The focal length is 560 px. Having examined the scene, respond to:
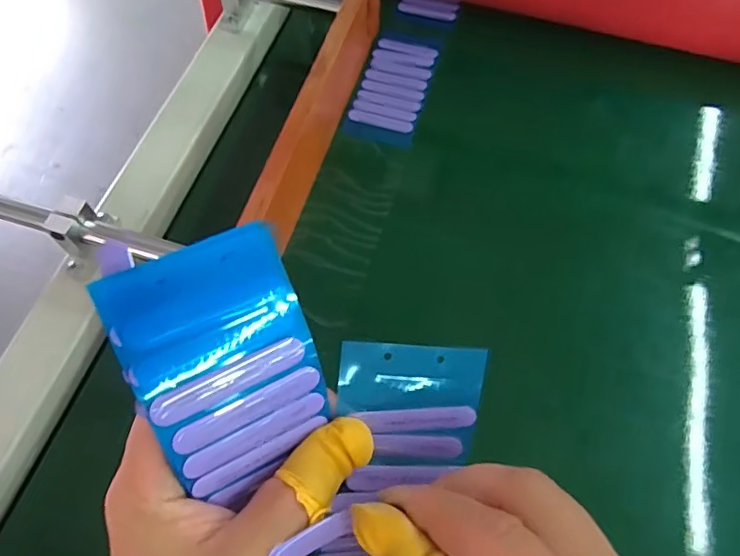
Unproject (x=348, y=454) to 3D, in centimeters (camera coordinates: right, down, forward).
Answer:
(-0.8, 6.4, 20.2)

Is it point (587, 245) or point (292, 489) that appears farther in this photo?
point (587, 245)

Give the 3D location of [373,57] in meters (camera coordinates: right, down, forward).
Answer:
(0.003, -0.186, 0.474)

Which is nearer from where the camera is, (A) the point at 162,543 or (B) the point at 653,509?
(A) the point at 162,543

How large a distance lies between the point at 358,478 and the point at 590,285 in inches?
19.48

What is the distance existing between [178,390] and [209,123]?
1.025ft

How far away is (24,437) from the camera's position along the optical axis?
0.33m

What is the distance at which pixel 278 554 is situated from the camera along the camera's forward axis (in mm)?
183

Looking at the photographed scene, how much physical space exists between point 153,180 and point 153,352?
26.7 centimetres

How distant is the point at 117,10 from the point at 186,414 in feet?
4.89

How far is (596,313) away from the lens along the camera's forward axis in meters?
0.63

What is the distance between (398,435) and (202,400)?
7.9cm

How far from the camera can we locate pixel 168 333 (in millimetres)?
174

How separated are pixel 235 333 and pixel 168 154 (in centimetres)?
27.7

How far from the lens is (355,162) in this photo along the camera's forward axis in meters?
0.43

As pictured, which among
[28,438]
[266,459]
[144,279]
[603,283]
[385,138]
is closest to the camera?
[144,279]

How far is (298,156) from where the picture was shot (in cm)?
36.3

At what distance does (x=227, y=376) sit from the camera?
181 millimetres

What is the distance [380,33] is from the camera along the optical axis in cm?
48.7

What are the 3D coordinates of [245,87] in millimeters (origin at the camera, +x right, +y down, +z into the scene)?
(-106, -162, 478)

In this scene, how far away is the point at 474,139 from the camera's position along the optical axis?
26.99 inches

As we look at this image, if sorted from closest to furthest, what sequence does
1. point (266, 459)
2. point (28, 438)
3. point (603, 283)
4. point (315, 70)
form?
point (266, 459) < point (28, 438) < point (315, 70) < point (603, 283)

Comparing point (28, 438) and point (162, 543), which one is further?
point (28, 438)
